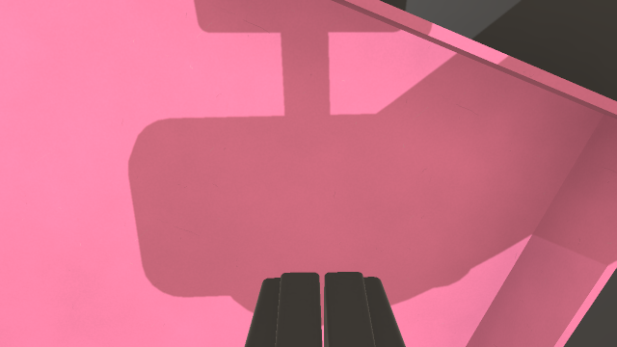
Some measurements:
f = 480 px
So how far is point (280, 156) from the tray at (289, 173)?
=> 0.8 centimetres
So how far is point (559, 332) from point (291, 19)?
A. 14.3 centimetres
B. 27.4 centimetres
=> A
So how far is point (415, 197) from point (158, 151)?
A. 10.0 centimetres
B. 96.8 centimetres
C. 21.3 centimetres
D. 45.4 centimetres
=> A
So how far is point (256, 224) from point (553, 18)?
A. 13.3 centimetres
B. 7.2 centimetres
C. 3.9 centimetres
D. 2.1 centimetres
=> A
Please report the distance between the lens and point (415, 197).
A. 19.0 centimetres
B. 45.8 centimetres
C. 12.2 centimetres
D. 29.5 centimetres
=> A
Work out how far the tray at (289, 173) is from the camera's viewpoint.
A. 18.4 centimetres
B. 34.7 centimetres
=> A
